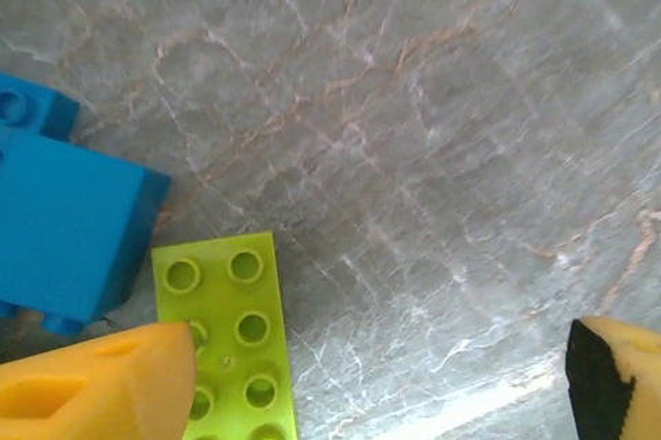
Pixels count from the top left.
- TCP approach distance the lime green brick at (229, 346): 3 cm
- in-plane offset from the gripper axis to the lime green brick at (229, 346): Left by 4 cm; down by 4 cm
